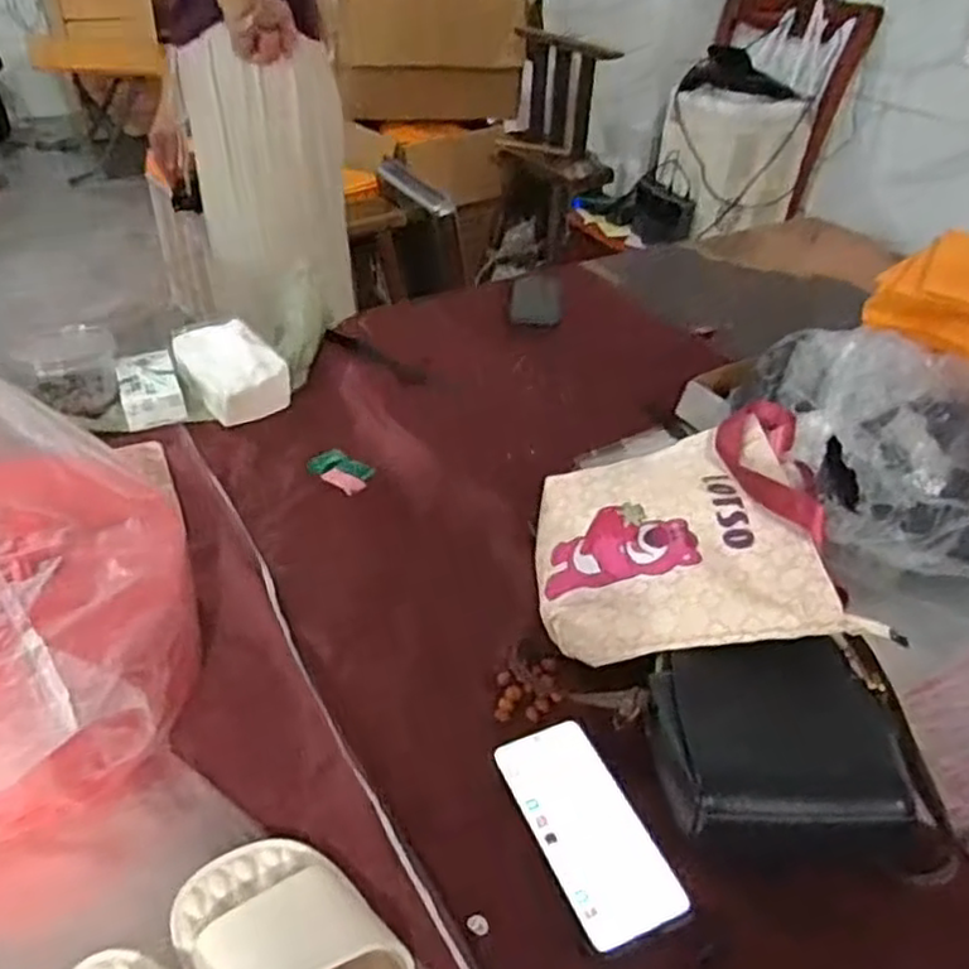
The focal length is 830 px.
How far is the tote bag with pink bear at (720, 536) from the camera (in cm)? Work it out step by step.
Edge pixels: (546, 635), (904, 637)
True size across the view ≈ 31.4 cm
Size in the image = √((904 − 546)² + (637 − 635)²) = 358 px
Depth = focal length × true size ÷ size in the image = 830 × 31.4 ÷ 358 = 72.8 cm
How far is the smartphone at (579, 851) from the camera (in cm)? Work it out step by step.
Edge pixels: (538, 731), (645, 936)
True size across the view ≈ 16.0 cm
Size in the image = √((645 − 538)² + (936 − 731)²) = 231 px
Depth = focal length × true size ÷ size in the image = 830 × 16.0 ÷ 231 = 57.5 cm
